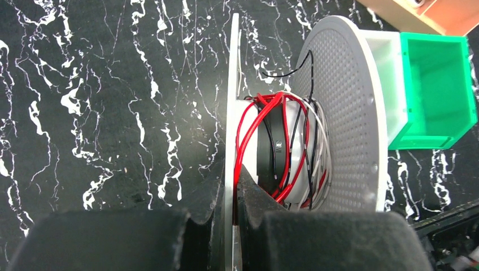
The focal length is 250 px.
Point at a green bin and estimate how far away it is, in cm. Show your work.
Location: (438, 81)
Edges: (431, 148), (440, 35)
Span in the image = sqrt((440 - 431)^2 + (148 - 35)^2) = 113 px
True span: about 18.2 cm
Distance = focal length * true span / span in the image = 250 * 18.2 / 113 = 40.3 cm
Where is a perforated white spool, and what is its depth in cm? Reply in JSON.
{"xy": [348, 93], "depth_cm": 12.7}
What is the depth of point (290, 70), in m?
0.426
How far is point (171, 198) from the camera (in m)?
0.377
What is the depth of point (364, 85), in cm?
11.3
